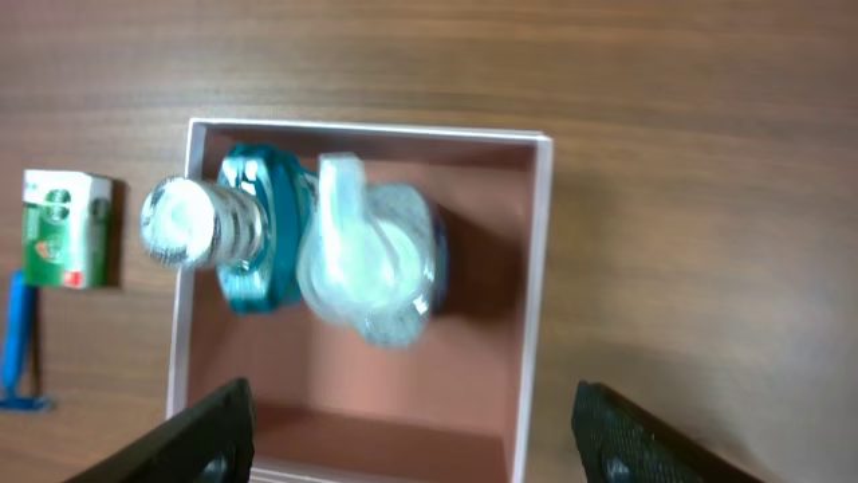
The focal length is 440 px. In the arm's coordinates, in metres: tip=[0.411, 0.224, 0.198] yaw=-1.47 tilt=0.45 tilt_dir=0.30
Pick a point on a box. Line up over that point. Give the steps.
Box: pixel (377, 415)
Where the gripper would land: (455, 294)
Error right in the image ≈ -0.056 m
Error up in the image ≈ -0.091 m
Image right, in the arm's axes = (cos(yaw), sin(yaw)) = (cos(-1.47), sin(-1.47)) = (0.101, -0.995)
Image up, in the arm's axes = (-sin(yaw), cos(yaw)) = (0.995, 0.101)
Move = error right · image right + error up · image up = -0.056 · (0.101, -0.995) + (-0.091) · (0.995, 0.101) = (-0.096, 0.047) m
Goal = tip + move = (0.411, 0.224) + (-0.096, 0.047) = (0.315, 0.271) m
Length of the move = √((-0.096)² + 0.047²) = 0.107 m
Lined up already (within 0.02 m)? 0.107 ≥ 0.02, so no
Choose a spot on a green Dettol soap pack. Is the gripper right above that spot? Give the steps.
Green Dettol soap pack: pixel (67, 195)
Where the gripper would land: (455, 294)
Error right in the image ≈ -0.288 m
Error up in the image ≈ 0.069 m
Image right, in the arm's axes = (cos(yaw), sin(yaw)) = (cos(-1.47), sin(-1.47)) = (0.101, -0.995)
Image up, in the arm's axes = (-sin(yaw), cos(yaw)) = (0.995, 0.101)
Move = error right · image right + error up · image up = -0.288 · (0.101, -0.995) + 0.069 · (0.995, 0.101) = (0.040, 0.294) m
Goal = tip + move = (0.411, 0.224) + (0.040, 0.294) = (0.451, 0.518) m
Length of the move = √(0.040² + 0.294²) = 0.297 m
Lined up (within 0.02 m)? 0.297 ≥ 0.02, so no
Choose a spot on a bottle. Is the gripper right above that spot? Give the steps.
Bottle: pixel (224, 226)
Where the gripper would land: (455, 294)
Error right in the image ≈ -0.076 m
Error up in the image ≈ 0.040 m
Image right, in the arm's axes = (cos(yaw), sin(yaw)) = (cos(-1.47), sin(-1.47)) = (0.101, -0.995)
Image up, in the arm's axes = (-sin(yaw), cos(yaw)) = (0.995, 0.101)
Move = error right · image right + error up · image up = -0.076 · (0.101, -0.995) + 0.040 · (0.995, 0.101) = (0.032, 0.080) m
Goal = tip + move = (0.411, 0.224) + (0.032, 0.080) = (0.443, 0.304) m
Length of the move = √(0.032² + 0.080²) = 0.086 m
Lined up (within 0.02 m)? 0.086 ≥ 0.02, so no
